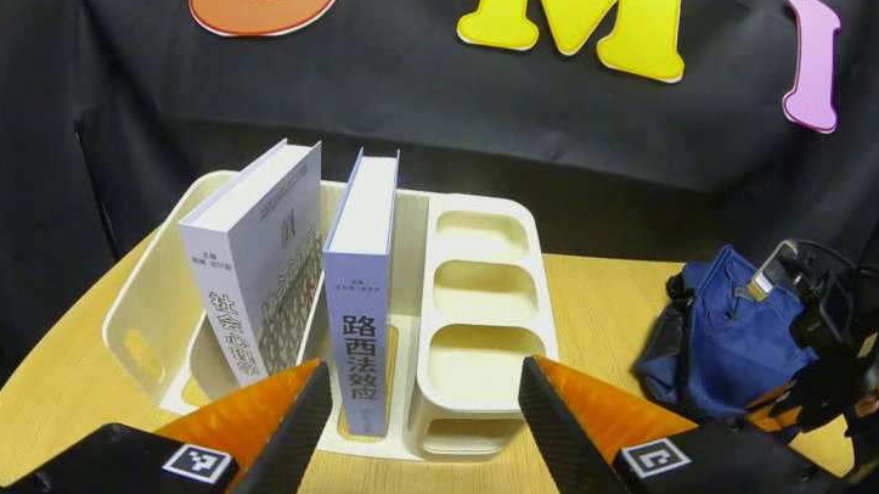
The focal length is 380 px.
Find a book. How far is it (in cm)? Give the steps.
Pixel: (360, 241)
Edges: (325, 291), (389, 294)
Size in pixels = sqrt((389 - 325)^2 + (294 - 291)^2) = 64 px
Real size: about 3.0 cm
Distance = focal length * real size / size in pixels = 380 * 3.0 / 64 = 17.8 cm
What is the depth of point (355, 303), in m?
0.174
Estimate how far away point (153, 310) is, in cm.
24.5
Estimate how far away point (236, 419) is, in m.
0.089
